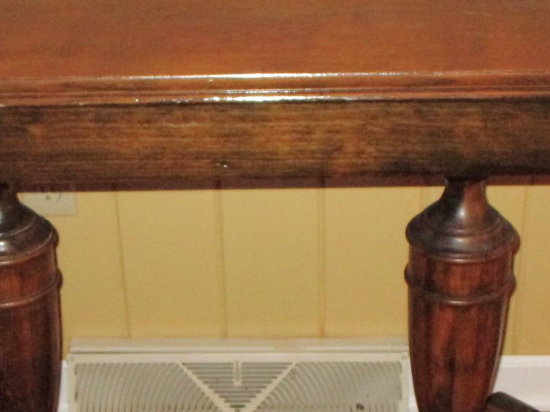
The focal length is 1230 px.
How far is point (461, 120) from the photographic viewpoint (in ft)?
3.29

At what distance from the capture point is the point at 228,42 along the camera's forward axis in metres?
1.02

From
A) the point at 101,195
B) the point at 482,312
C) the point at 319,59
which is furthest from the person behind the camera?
the point at 101,195

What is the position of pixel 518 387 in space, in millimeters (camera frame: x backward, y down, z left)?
(-1796, 265, -354)

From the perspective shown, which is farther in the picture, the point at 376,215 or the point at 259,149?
the point at 376,215

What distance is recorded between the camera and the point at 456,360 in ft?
4.23

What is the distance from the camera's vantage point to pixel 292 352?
5.62 feet

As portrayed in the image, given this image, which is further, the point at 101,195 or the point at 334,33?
the point at 101,195

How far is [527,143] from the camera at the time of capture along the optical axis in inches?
40.3

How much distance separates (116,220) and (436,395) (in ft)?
1.76

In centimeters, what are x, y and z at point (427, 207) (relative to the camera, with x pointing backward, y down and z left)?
(-130, 0, -16)

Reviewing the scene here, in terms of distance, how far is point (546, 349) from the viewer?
177 centimetres

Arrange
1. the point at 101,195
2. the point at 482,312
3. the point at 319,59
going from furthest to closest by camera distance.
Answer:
1. the point at 101,195
2. the point at 482,312
3. the point at 319,59

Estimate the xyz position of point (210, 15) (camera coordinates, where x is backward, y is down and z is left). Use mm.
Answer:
(-1073, -164, 56)

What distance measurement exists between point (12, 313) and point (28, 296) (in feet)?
0.08

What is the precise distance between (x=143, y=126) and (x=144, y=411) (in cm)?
75

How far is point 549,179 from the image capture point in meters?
1.61

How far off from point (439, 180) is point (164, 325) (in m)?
0.45

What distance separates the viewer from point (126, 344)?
1722mm

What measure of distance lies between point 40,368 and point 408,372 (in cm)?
60

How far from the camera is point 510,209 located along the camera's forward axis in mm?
1644

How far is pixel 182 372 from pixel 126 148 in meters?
0.74

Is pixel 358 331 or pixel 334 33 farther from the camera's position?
pixel 358 331
